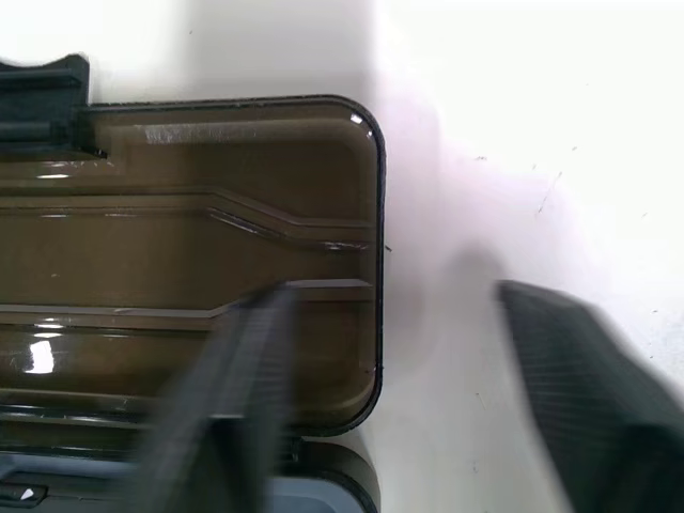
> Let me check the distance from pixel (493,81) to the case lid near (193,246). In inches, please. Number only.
3.7
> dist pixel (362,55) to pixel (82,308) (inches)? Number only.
4.2
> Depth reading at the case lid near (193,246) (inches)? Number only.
4.6
